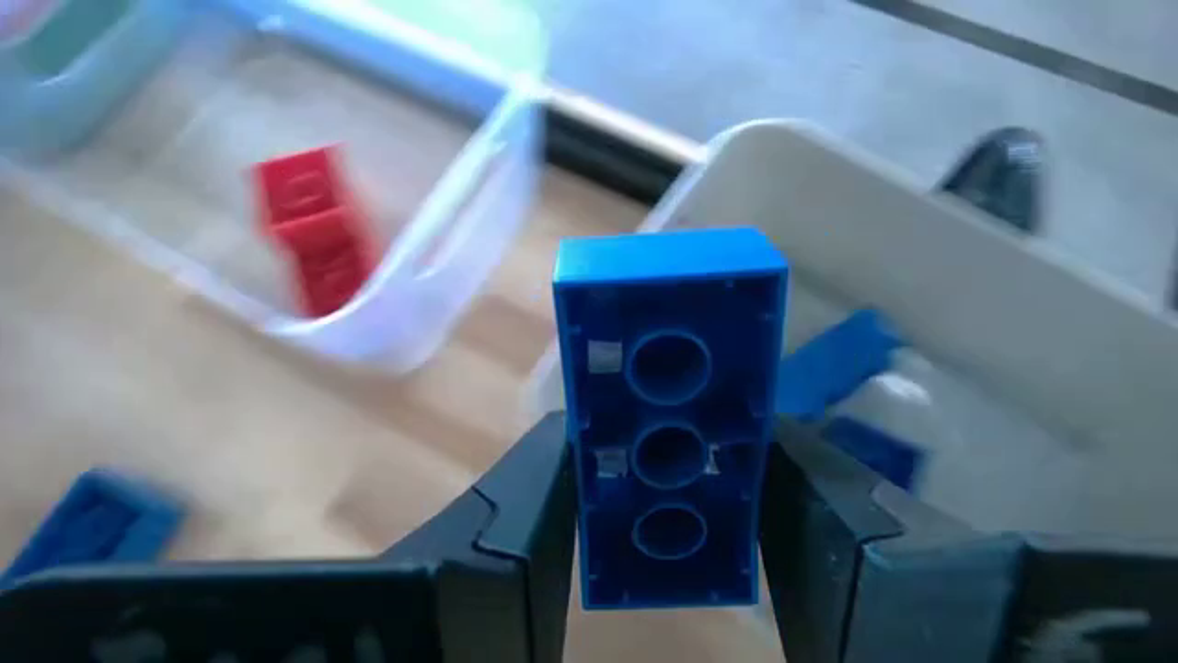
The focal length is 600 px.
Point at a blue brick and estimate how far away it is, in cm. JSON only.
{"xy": [672, 398], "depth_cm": 7.8}
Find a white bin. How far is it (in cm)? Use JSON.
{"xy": [956, 258], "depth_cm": 19.9}
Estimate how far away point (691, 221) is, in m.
0.210
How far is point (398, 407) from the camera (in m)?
0.248
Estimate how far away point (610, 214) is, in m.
0.282
